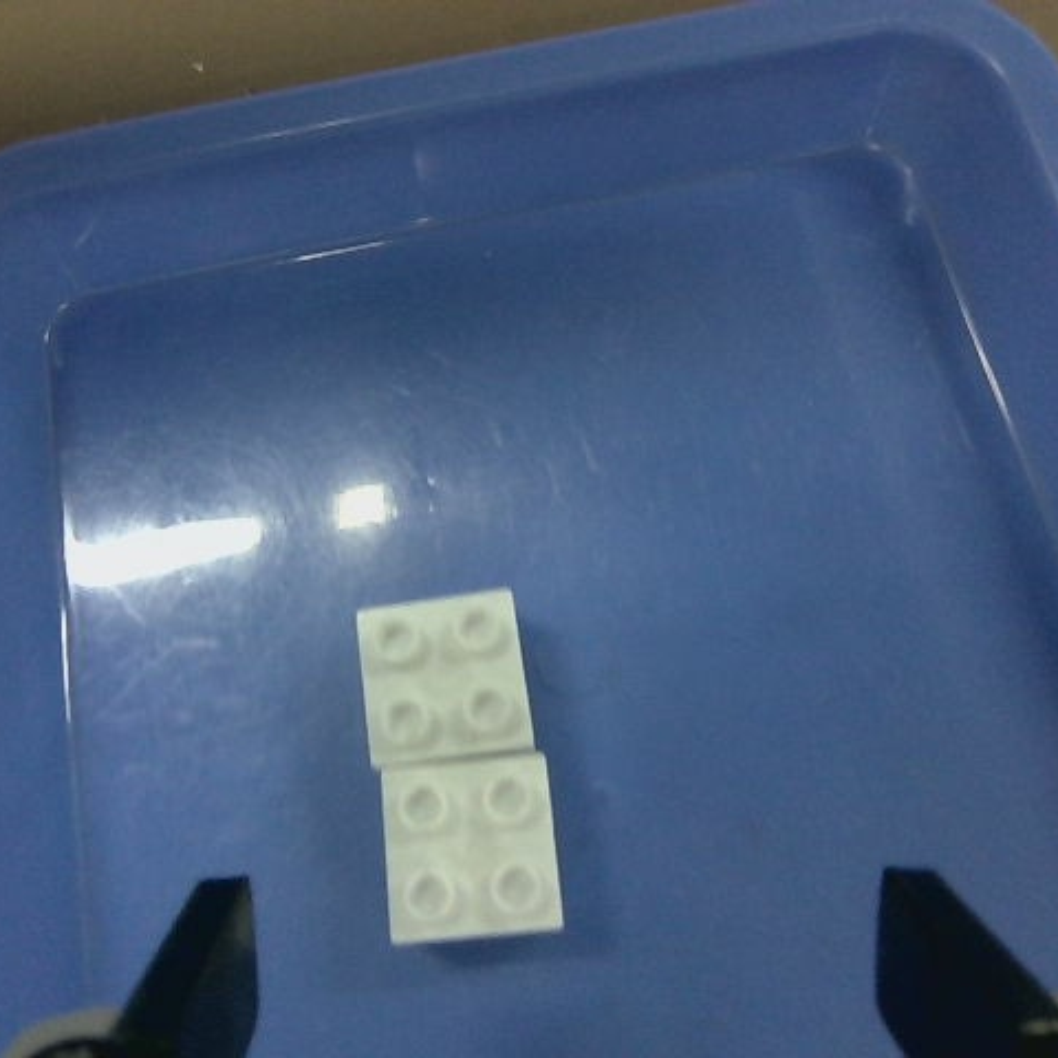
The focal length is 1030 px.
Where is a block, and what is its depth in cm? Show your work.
Pixel: (468, 825)
Edges: (461, 762), (478, 937)
Apparent size = √((478 − 461)² + (937 − 762)²) = 176 px
True size ≈ 3.2 cm
Depth = focal length × true size ÷ apparent size = 1030 × 3.2 ÷ 176 = 18.7 cm
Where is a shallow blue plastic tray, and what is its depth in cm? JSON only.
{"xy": [748, 336], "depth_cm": 24.3}
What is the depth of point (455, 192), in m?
0.252
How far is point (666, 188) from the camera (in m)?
0.257
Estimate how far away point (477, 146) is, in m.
0.243
